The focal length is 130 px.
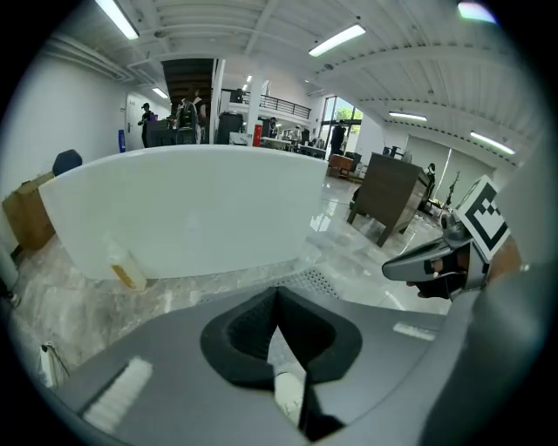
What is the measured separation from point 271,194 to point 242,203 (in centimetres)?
11.2

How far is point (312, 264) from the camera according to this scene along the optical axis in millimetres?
758

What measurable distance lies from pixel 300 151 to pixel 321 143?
4959 mm

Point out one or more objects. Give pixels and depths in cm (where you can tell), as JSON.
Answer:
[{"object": "bottle", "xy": [123, 266]}, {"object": "white bathtub", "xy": [193, 210], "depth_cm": 40.0}, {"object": "dark cabinet", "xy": [392, 196], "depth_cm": 87.2}]

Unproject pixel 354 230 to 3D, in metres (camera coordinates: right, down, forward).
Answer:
(0.746, 0.083, 1.202)

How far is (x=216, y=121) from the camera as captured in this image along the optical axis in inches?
97.94

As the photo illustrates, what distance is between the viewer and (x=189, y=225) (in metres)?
0.422

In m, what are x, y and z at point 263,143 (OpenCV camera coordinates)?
(-0.355, -1.828, 2.772)

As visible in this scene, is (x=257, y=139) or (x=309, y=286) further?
(x=257, y=139)

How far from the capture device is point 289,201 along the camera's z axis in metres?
0.542

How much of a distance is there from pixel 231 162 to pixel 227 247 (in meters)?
0.349

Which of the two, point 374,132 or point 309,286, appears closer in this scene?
point 309,286

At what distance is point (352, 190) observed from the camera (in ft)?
9.675

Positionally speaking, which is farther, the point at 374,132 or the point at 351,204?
the point at 374,132

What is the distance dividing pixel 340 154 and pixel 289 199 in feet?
16.343

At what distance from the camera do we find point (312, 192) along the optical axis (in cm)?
57.3

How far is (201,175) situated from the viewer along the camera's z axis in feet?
1.170

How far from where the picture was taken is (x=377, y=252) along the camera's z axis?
94.7 centimetres
